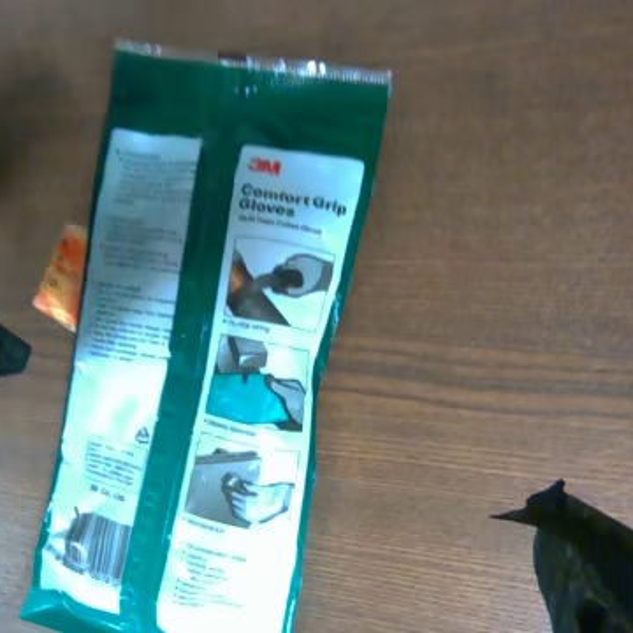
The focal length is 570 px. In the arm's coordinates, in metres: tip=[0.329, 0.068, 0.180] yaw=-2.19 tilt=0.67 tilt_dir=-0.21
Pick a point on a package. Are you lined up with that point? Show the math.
Package: at (240, 155)
Spot straight below the gripper: (362, 456)
Gap right in the image ≈ -0.052 m
Gap up in the image ≈ 0.146 m
Image right, in the arm's axes = (cos(yaw), sin(yaw)) = (cos(-2.19), sin(-2.19)) = (-0.580, -0.814)
Image up, in the arm's axes = (-sin(yaw), cos(yaw)) = (0.814, -0.580)
Move = gap right × image right + gap up × image up = -0.052 × (-0.580, -0.814) + 0.146 × (0.814, -0.580) = (0.149, -0.042) m
Goal = tip + move = (0.329, 0.068) + (0.149, -0.042) = (0.478, 0.026) m
Length of the move = √(0.149² + (-0.042)²) = 0.155 m
Lined up (within 0.02 m)? 0.155 ≥ 0.02, so no
